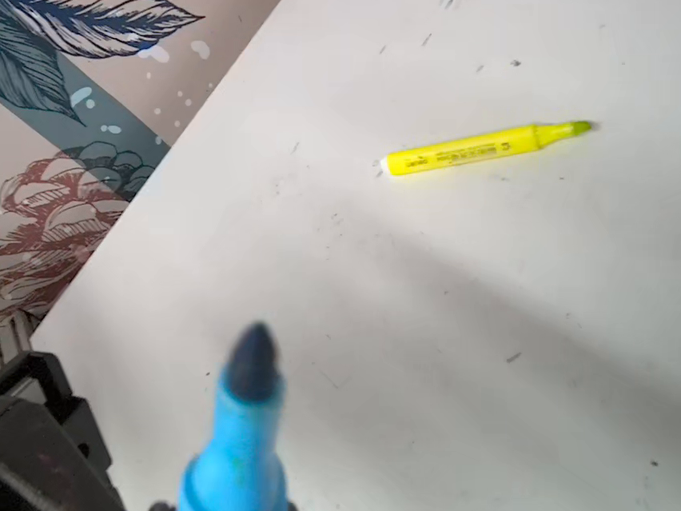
Point (x=135, y=277) and the yellow pen at (x=483, y=149) differ in depth, and the closer of them is the yellow pen at (x=483, y=149).
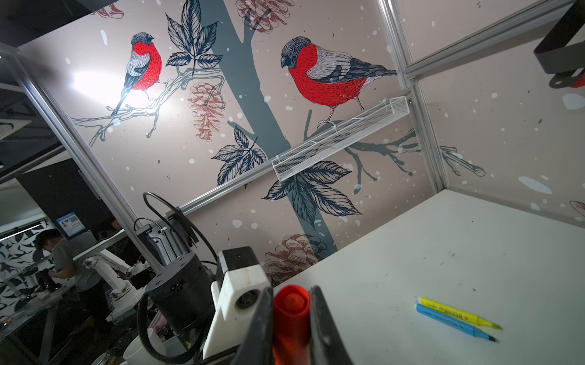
Point (x=418, y=20) and the yellow pen at (x=455, y=312) differ in depth, and the closer of them is the yellow pen at (x=455, y=312).
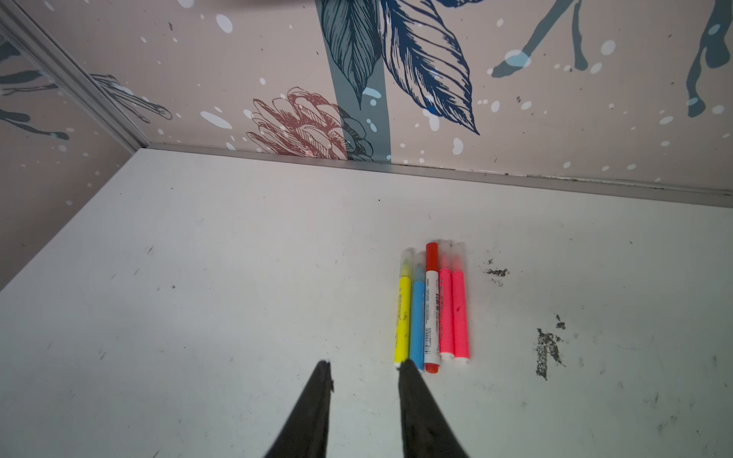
Point (x=210, y=408) and point (x=527, y=202) differ in depth, and the closer of them is point (x=210, y=408).
